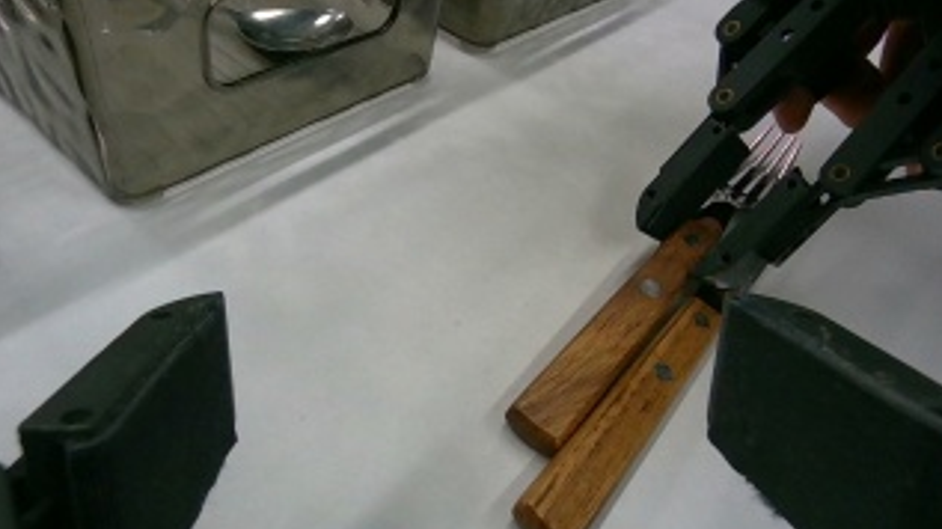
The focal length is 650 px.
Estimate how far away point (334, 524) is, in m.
0.15
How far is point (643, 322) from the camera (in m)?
0.18
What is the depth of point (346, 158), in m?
0.24
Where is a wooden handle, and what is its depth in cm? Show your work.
Pixel: (560, 506)
Endpoints: (601, 407), (647, 444)
Size in pixels = √((647 − 601)² + (444 − 407)²) = 59 px
Real size ≈ 1.4 cm
Depth = focal length × real size ÷ size in pixels = 650 × 1.4 ÷ 59 = 15.4 cm
